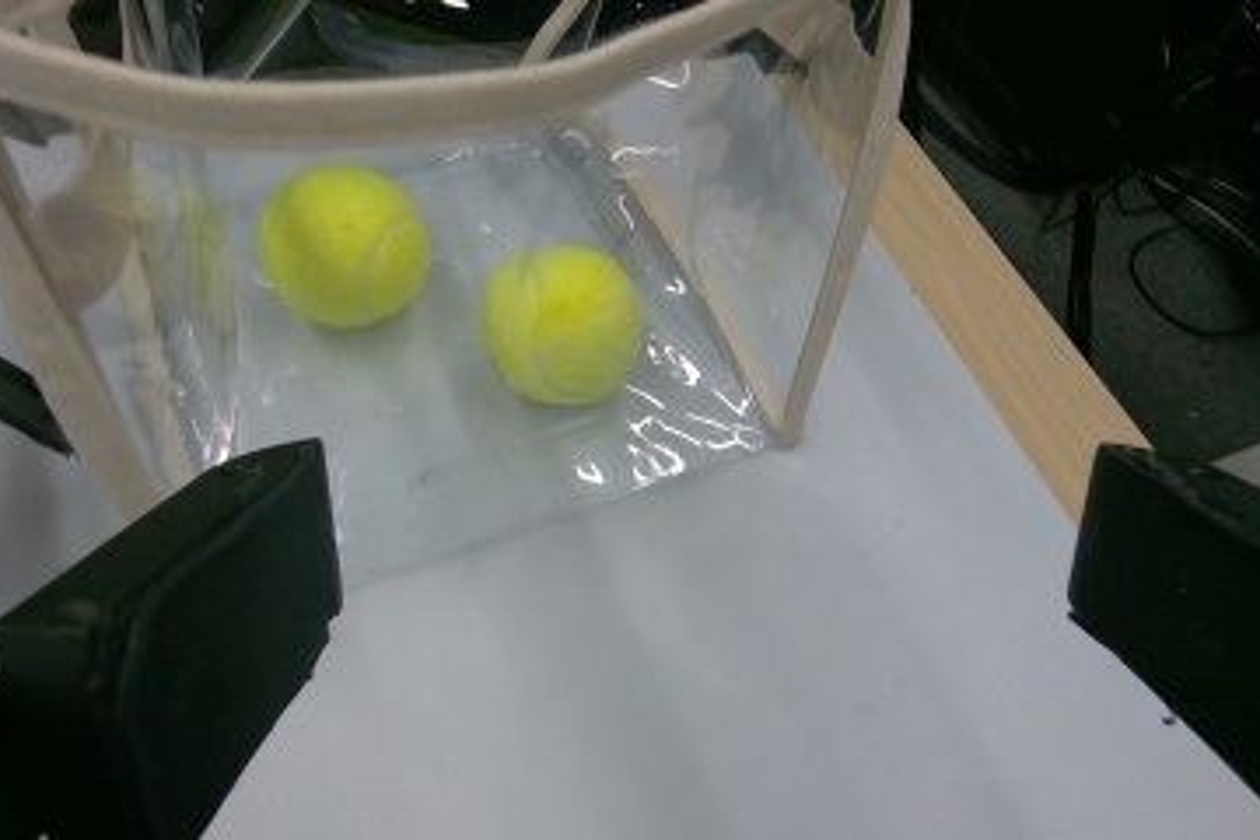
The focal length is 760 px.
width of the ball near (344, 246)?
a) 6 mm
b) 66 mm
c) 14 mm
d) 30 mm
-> b) 66 mm
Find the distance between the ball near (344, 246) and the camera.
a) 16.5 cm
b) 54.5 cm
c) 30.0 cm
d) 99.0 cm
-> c) 30.0 cm
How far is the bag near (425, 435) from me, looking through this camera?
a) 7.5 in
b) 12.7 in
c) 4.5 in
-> b) 12.7 in
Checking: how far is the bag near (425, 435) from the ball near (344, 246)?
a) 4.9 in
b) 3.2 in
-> b) 3.2 in
